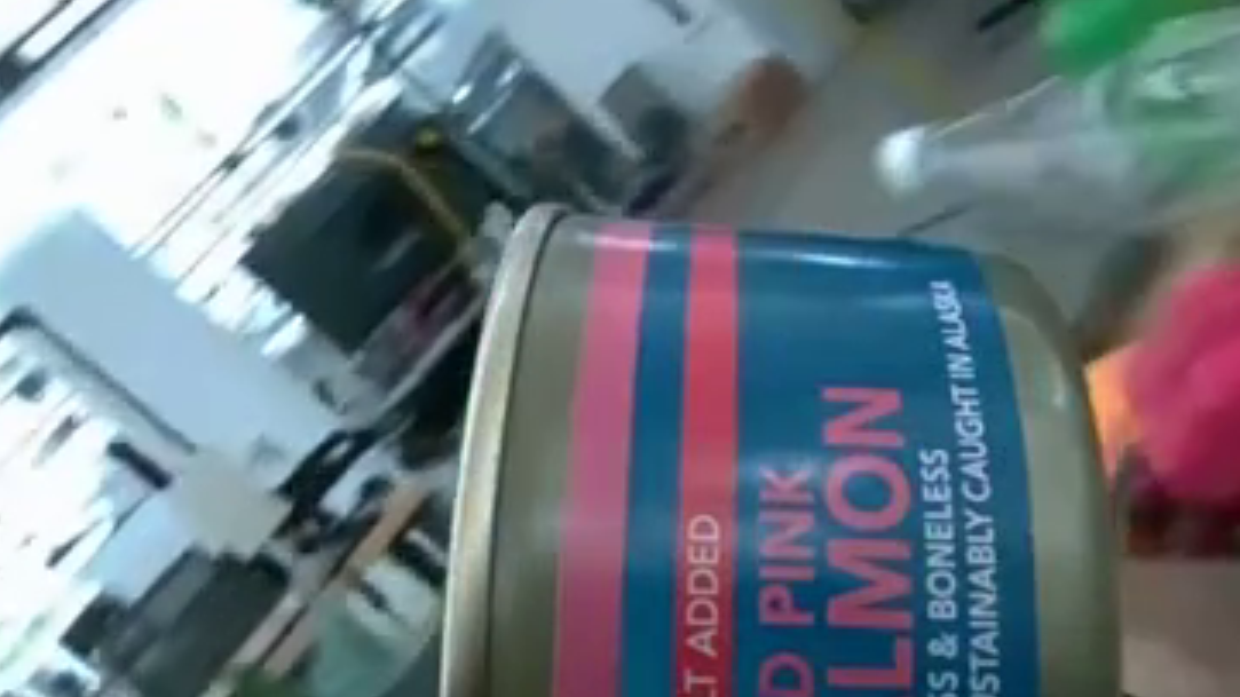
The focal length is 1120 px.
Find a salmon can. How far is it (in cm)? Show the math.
Position in the image: (778, 647)
Opposite edges: (444, 645), (1111, 645)
Size in the image = 1111 - 444 = 667 px
Physical size ≈ 4.4 cm
Distance from the camera = focal length * physical size / size in the image = 1120 * 4.4 / 667 = 7.4 cm
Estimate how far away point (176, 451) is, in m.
3.777
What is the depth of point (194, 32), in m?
3.893
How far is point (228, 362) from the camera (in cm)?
380.6
